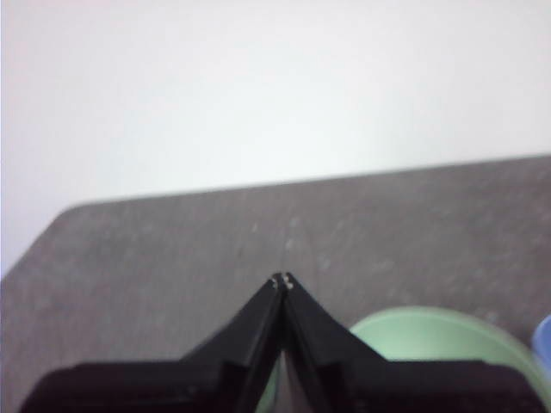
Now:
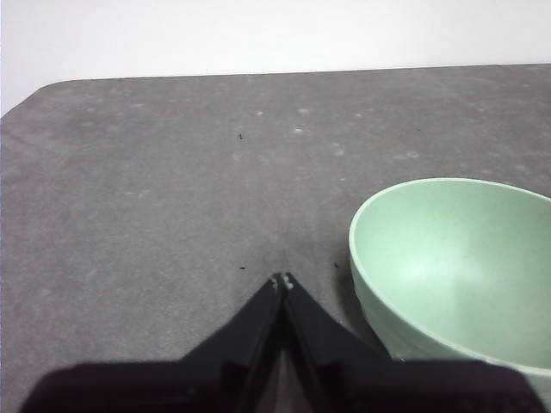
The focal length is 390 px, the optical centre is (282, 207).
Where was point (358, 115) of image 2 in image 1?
[340, 225]
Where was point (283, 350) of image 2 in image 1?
on the gripper
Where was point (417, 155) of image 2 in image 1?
[391, 264]
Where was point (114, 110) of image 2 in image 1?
[128, 233]
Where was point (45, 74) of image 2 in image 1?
[66, 199]
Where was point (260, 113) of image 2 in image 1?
[256, 227]
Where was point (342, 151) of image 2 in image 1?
[327, 264]
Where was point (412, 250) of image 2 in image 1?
hidden
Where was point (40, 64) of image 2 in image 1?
[61, 192]
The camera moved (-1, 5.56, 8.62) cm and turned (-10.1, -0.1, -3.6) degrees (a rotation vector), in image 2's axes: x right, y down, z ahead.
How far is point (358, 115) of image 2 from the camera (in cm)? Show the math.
Same point in image 1: (340, 225)
Lens distortion: small
With the camera's turn undone = (340, 225) rotated by (10.1, 0.1, 3.6) degrees = (342, 160)
Disparity in y = 160 - 115 = 45 px
Pixels from centre = 160 - 207 = -47 px
Depth = (focal length × move down - pixels from centre × move ahead) / disparity = (390 × 5.56 - (-47) × 8.62) / 45 = (2168.4 - (-405.14)) / 45 = 2573.54 / 45 = 57.2 cm
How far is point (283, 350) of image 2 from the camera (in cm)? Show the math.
Same point in image 1: it moves with the camera, so can't triangulate
Depth ≈ 12.0 cm
